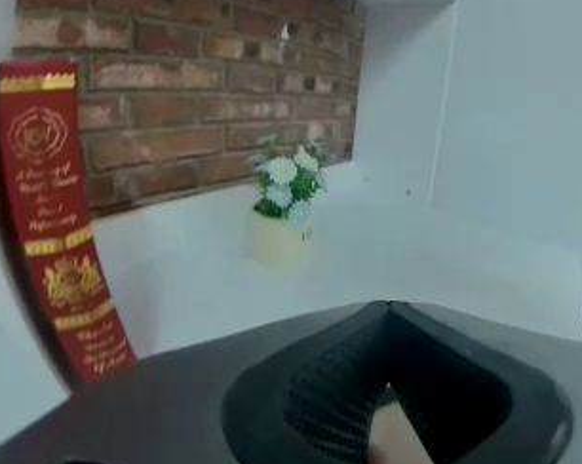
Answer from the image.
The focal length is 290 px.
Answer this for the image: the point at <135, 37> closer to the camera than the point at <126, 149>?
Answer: yep
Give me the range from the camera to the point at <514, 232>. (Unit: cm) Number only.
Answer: 52.5
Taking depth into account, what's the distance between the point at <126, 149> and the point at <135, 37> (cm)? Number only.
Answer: 17.5
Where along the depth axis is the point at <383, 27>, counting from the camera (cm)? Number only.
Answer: 55.7
